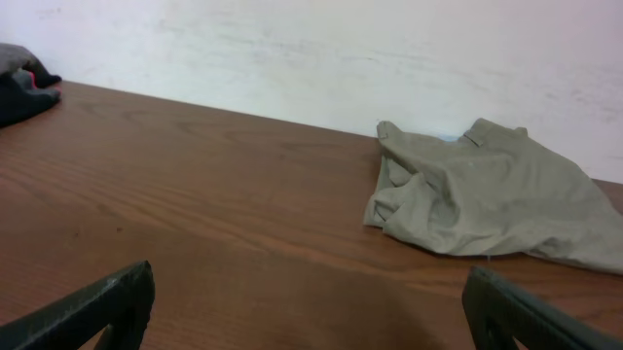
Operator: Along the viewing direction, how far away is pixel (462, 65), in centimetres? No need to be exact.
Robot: Looks like 52 centimetres.
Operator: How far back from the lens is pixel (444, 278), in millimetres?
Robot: Maybe 324 millimetres.
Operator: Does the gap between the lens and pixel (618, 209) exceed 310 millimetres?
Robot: yes
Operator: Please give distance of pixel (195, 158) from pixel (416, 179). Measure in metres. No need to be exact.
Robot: About 0.31 metres, straight-line.
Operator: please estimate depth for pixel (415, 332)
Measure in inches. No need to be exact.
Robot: Close to 11 inches.
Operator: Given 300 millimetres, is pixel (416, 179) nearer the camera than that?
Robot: no
